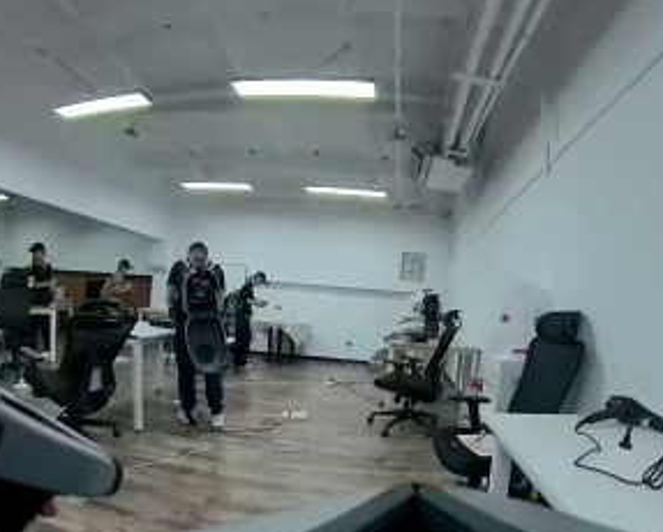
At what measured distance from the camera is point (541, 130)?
2.21 meters

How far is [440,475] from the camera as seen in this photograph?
79.68 inches

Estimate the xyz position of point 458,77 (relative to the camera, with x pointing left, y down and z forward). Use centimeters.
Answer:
(-82.1, -135.9, 225.8)

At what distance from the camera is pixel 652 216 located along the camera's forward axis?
3.132 ft

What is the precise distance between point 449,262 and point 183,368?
12.987ft

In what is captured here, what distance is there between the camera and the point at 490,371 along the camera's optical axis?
6.547 feet

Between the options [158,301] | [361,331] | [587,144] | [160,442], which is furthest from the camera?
[158,301]

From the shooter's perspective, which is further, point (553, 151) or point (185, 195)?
point (185, 195)

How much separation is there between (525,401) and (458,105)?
2.34 m

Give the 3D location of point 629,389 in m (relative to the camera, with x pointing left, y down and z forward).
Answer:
(-1.114, 0.451, 0.956)

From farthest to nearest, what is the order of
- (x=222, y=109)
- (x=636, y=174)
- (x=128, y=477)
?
(x=222, y=109)
(x=128, y=477)
(x=636, y=174)

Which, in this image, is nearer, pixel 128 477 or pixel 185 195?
pixel 128 477

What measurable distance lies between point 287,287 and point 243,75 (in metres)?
3.17

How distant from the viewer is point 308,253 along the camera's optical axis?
5844 millimetres

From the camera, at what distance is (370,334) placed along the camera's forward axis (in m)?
5.46

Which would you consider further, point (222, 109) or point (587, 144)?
point (222, 109)

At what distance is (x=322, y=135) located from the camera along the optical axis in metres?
4.92

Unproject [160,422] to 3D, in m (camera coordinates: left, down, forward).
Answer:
(1.597, 1.328, 2.963)

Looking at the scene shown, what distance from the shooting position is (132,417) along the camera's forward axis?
9.871 feet

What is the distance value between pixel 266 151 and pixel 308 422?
4.20m

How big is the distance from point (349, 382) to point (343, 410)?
121.9 cm

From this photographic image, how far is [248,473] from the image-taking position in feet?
6.95

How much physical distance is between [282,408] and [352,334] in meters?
2.16
